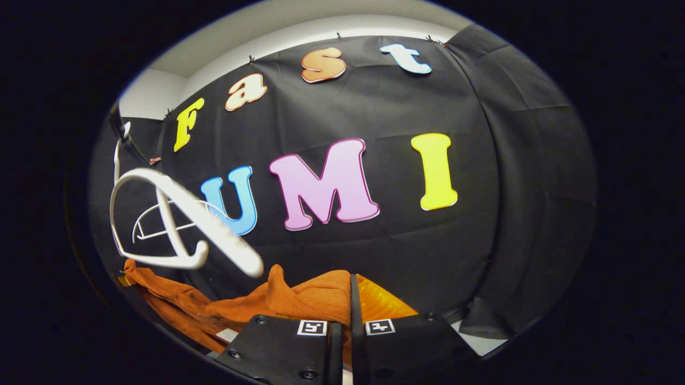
The z-distance from the camera to the spot at (405, 257) is 21.8 in.
The vector from the spot at (461, 267) to the spot at (302, 104) has a length of 39.4 in.
The camera sees the spot at (441, 223) at a depth of 20.7 in.
The z-distance from the camera to the spot at (428, 175) is 20.3 in.
